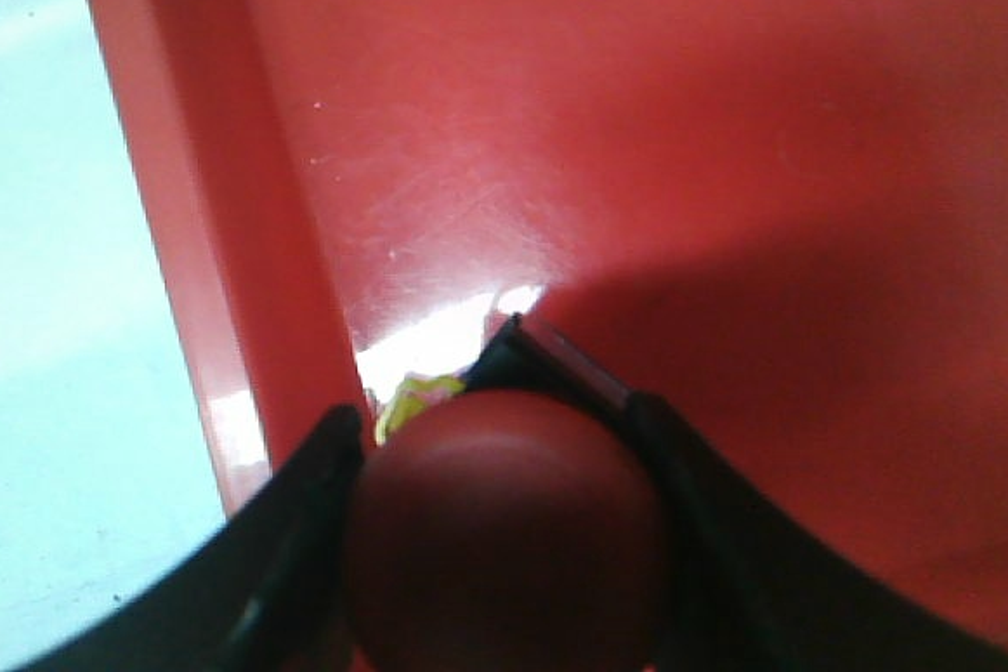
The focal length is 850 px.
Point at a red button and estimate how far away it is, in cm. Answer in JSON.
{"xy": [504, 525], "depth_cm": 9.0}
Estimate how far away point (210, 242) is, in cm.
17.0
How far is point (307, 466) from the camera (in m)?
0.094
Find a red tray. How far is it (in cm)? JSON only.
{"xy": [720, 99], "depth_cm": 19.1}
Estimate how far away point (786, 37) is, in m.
0.189
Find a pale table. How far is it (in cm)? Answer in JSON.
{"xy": [26, 275], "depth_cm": 21.1}
